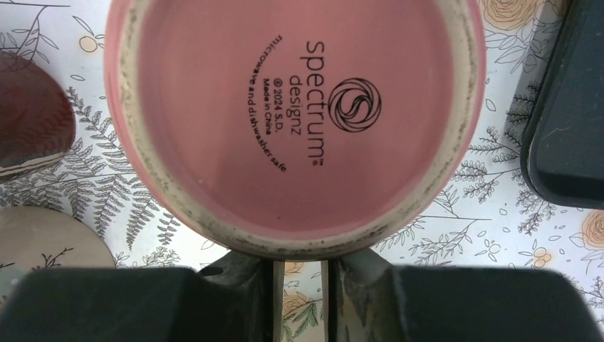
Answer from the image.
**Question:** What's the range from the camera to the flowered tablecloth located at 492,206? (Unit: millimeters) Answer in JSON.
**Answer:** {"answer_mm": 211}

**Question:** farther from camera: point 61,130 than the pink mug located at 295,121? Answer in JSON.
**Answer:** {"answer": true}

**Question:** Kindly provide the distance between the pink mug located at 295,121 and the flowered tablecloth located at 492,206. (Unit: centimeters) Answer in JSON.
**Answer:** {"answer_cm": 19.2}

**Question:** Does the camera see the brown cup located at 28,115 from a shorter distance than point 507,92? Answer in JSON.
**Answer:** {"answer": true}

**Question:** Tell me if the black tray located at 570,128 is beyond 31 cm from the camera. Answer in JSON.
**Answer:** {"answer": false}

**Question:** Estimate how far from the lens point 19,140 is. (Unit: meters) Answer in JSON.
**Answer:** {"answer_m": 0.141}

